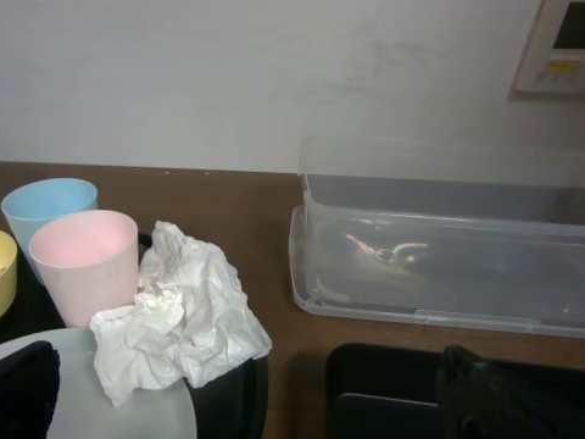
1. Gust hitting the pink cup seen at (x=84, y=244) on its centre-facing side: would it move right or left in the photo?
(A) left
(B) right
A
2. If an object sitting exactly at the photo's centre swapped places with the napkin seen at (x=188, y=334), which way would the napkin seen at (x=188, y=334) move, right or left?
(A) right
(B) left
A
